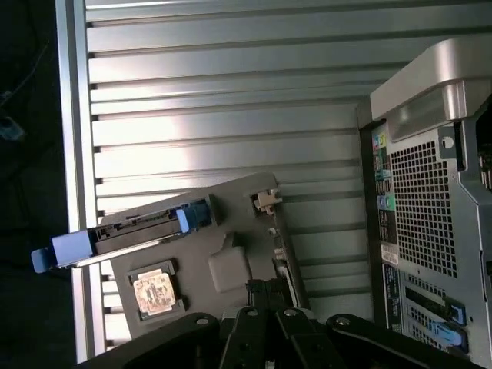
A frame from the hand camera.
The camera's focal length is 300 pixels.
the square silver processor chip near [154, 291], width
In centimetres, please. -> ~4.4cm
